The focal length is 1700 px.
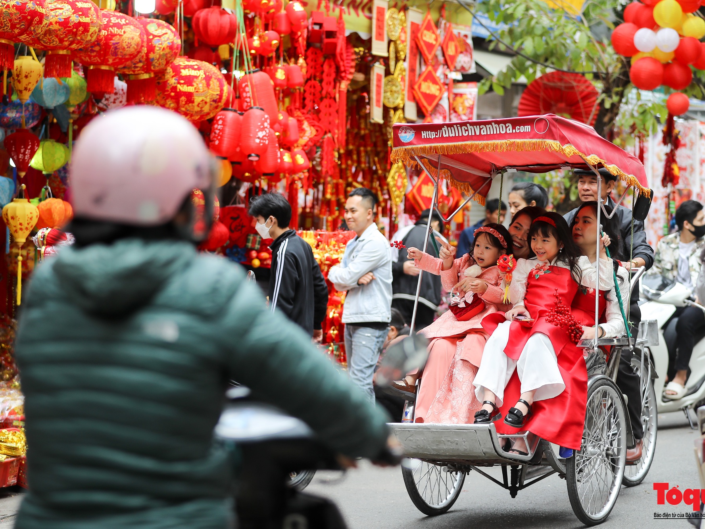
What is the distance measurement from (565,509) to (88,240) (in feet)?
26.7

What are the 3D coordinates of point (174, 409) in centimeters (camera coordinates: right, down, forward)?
(-35, 29, 338)

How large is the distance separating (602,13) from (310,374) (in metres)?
18.5

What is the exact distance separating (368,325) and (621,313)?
404cm

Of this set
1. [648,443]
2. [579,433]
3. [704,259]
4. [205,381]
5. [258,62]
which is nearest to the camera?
[205,381]

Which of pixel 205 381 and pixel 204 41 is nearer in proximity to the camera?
pixel 205 381

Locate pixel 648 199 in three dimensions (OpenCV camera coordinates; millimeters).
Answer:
(2080, -461, 11971)

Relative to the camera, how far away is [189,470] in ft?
11.2

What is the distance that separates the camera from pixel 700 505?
7.77 m

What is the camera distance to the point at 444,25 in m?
21.0

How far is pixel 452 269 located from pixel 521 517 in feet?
6.20

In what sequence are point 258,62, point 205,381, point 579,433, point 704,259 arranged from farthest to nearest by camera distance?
point 258,62
point 579,433
point 704,259
point 205,381

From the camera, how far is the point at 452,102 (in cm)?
2152

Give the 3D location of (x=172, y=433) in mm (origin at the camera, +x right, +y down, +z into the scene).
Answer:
(-359, 336, 3393)

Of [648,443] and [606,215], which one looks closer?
[606,215]

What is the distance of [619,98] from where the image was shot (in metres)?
20.3

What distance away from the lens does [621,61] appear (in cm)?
2031

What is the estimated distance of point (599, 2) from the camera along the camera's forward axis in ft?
68.4

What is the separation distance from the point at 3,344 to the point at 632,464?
6.52m

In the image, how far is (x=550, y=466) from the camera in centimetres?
1073

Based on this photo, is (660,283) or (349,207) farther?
(660,283)

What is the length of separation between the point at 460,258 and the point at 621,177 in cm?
152

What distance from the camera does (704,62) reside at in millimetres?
17430
